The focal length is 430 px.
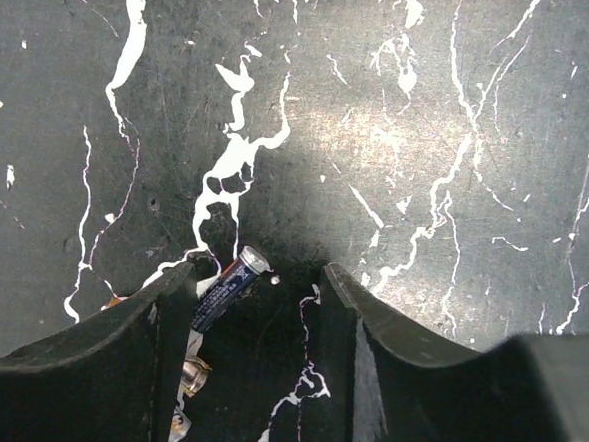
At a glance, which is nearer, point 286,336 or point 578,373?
point 578,373

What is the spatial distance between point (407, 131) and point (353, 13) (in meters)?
0.043

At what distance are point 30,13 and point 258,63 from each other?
0.254ft

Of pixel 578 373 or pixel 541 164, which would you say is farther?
pixel 541 164

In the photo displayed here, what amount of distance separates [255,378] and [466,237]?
91 millimetres

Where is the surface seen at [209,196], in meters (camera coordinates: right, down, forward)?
(-0.029, -0.008, 0.149)

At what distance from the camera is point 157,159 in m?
0.147

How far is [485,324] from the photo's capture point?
0.520 ft

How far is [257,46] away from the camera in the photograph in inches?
5.65

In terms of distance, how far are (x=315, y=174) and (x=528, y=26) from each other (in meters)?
0.086

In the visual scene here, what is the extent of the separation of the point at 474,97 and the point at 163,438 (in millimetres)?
140

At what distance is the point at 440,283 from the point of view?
156 millimetres

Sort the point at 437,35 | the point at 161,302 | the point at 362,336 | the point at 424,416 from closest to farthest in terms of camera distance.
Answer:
the point at 424,416
the point at 362,336
the point at 161,302
the point at 437,35

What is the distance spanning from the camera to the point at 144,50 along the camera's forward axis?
0.142m

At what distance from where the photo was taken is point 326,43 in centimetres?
14.4

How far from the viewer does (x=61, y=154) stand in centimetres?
14.5

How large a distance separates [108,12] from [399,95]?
0.101 metres

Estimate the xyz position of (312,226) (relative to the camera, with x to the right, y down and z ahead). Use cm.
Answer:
(0.6, 0.2, 15.2)

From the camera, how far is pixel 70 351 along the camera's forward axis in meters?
0.073

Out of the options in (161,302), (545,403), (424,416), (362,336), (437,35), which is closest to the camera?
(545,403)

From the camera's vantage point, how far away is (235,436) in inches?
6.29

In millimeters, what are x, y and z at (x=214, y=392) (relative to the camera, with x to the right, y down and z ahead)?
(-29, 63, 157)
